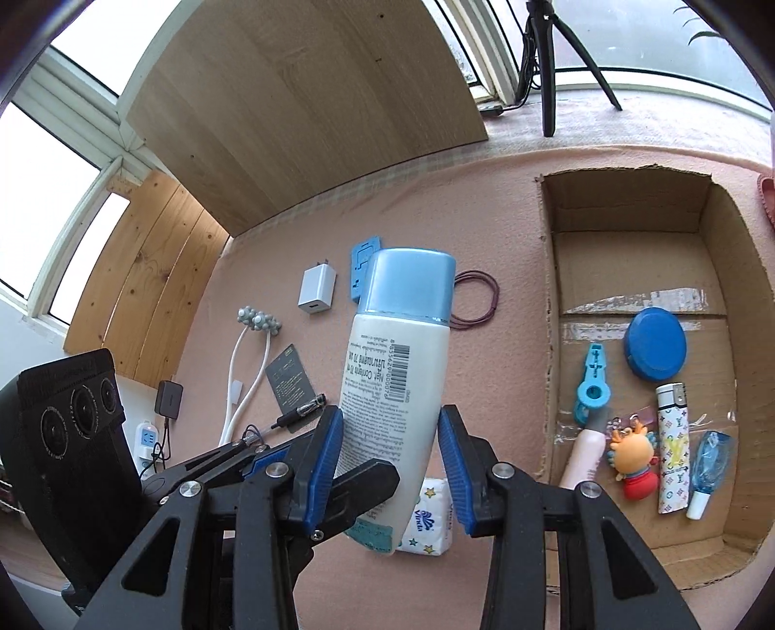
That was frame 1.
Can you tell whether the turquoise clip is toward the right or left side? right
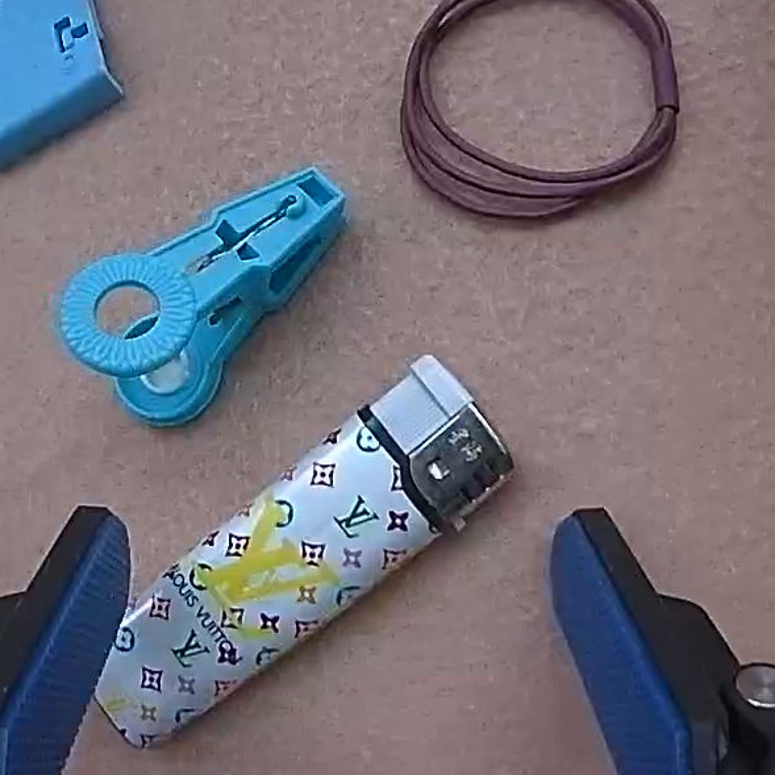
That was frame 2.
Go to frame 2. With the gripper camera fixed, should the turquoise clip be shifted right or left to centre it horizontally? right
